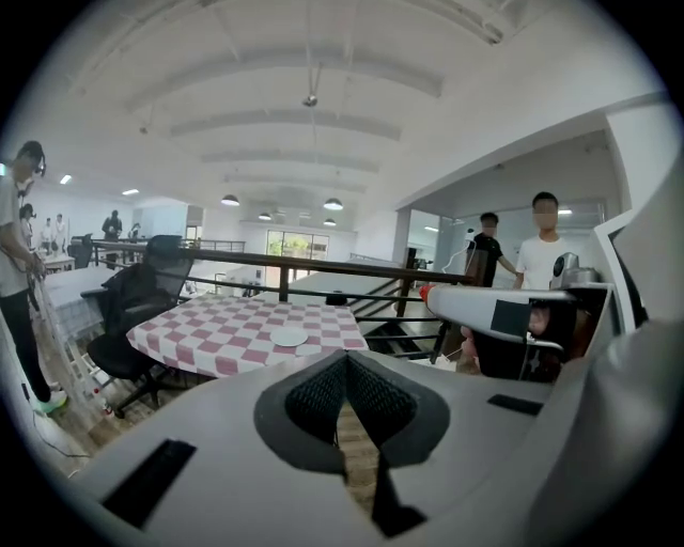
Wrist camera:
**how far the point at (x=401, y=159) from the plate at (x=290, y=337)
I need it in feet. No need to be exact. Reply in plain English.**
Just about 12 ft.

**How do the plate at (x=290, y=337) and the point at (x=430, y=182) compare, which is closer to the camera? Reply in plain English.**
Going with the plate at (x=290, y=337).

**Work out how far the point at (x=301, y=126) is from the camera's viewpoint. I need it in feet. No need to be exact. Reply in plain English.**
I'd estimate 9 ft.

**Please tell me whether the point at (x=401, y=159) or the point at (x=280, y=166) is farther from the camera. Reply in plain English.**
The farther one is the point at (x=280, y=166).

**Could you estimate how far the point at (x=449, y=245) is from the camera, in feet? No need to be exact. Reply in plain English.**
Depth: 13 ft.

